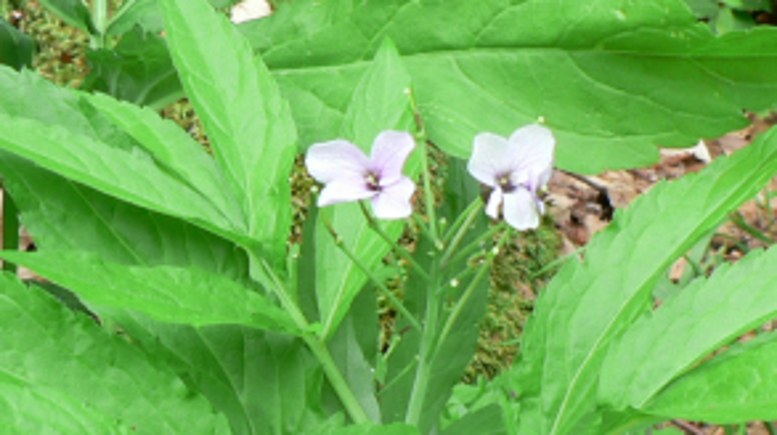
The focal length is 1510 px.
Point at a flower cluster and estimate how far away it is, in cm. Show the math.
Location: (399, 189)
Edges: (308, 173), (550, 173)
Span in pixels = 550 − 308 = 242 px
True span ≈ 4.7 cm
Depth = focal length × true span ÷ span in pixels = 1510 × 4.7 ÷ 242 = 29.3 cm
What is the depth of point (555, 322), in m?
0.30
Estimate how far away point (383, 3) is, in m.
0.35
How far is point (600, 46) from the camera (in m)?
0.34
